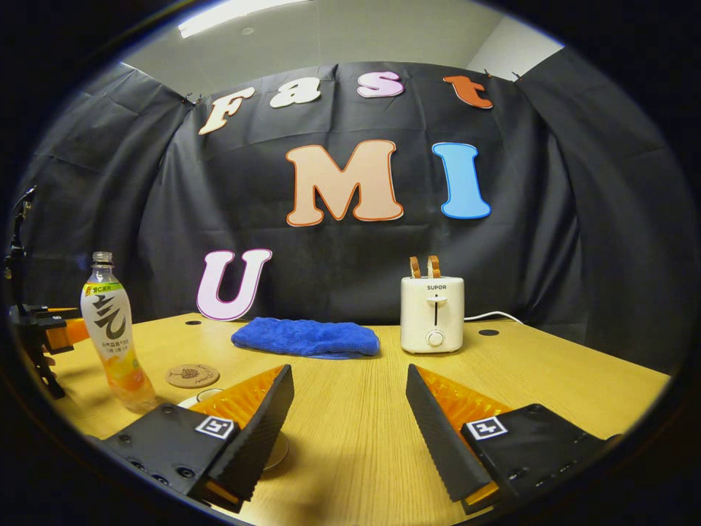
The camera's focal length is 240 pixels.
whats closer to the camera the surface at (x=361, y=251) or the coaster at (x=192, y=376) The coaster at (x=192, y=376)
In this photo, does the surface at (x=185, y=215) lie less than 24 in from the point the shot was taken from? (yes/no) No
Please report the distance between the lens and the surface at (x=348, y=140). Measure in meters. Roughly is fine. ~0.73 m
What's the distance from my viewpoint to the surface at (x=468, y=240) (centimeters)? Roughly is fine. ~66 cm
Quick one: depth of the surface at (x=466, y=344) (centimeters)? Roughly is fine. ~46 cm
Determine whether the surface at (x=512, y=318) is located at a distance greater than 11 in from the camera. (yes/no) Yes
